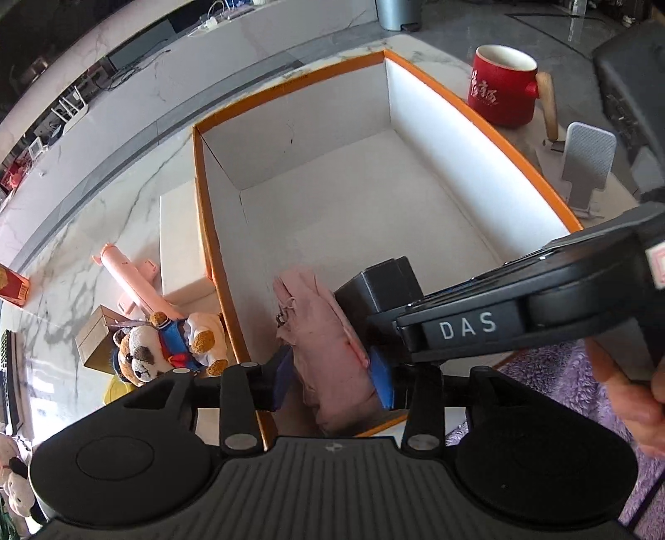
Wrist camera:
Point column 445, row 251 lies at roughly 10.3 in from the camera.
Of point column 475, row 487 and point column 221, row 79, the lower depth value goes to point column 475, row 487.
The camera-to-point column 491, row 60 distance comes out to 10.5 in.
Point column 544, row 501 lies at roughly 1.3 in from the camera.
